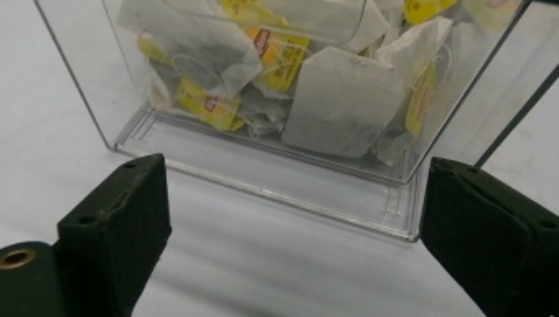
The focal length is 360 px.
| the point at (421, 261) distance to camera | 15cm |
| the point at (76, 132) z distance from camera | 19cm |
| range the point at (127, 212) to the box seen at (279, 73) | 9cm |
